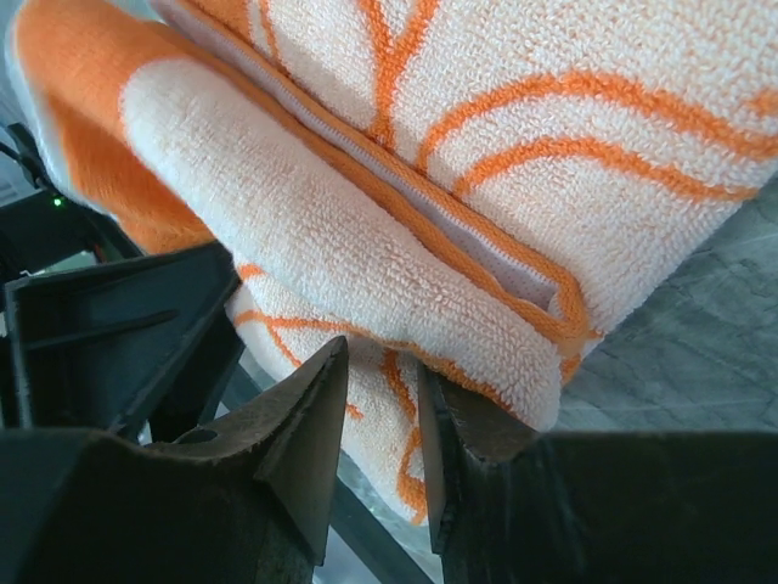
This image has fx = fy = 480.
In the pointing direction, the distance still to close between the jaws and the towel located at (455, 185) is 10 millimeters.
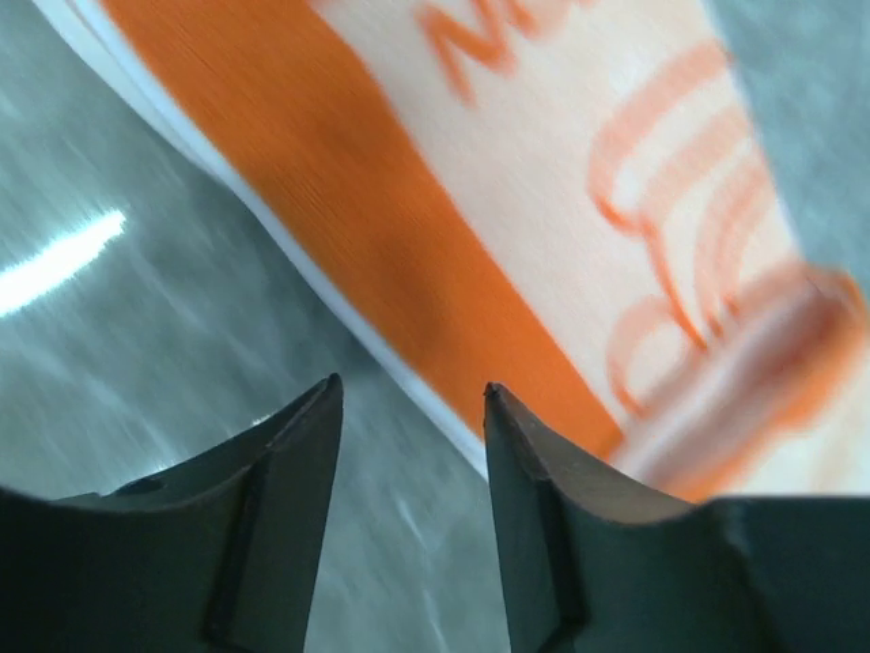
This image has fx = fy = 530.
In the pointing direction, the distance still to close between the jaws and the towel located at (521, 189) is 74 millimeters.
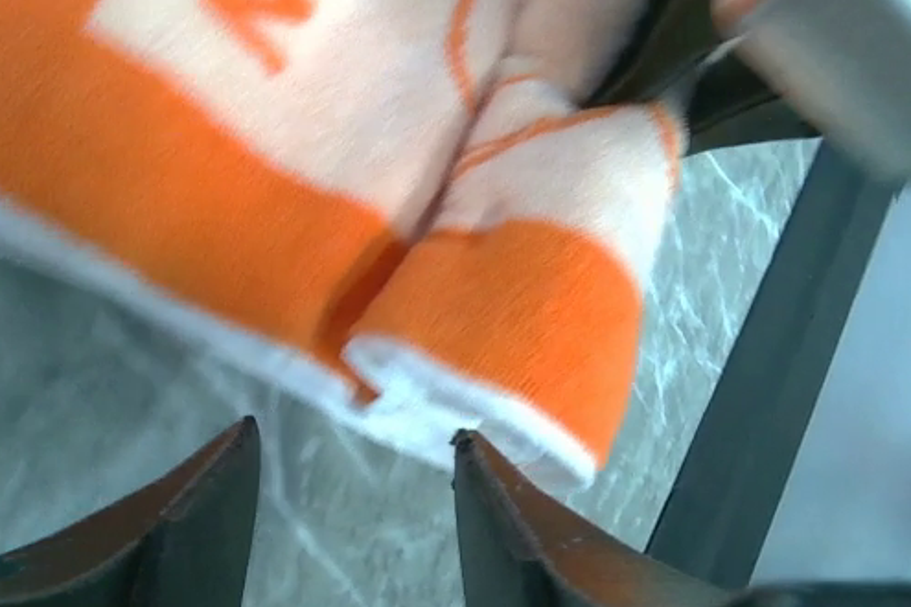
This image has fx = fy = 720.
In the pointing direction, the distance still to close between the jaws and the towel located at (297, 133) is 89 millimeters.
